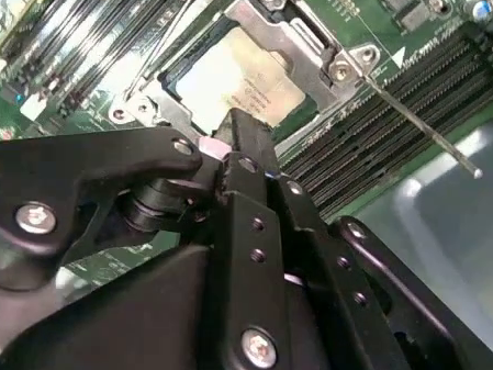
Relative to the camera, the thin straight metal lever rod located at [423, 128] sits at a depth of 8.0 in.
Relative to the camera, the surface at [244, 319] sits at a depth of 2.7 in.
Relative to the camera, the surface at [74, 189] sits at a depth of 3.1 in.
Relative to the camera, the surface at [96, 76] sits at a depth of 7.1 in.
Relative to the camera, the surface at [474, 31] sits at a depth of 6.9 in.
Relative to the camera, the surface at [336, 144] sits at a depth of 8.1 in.
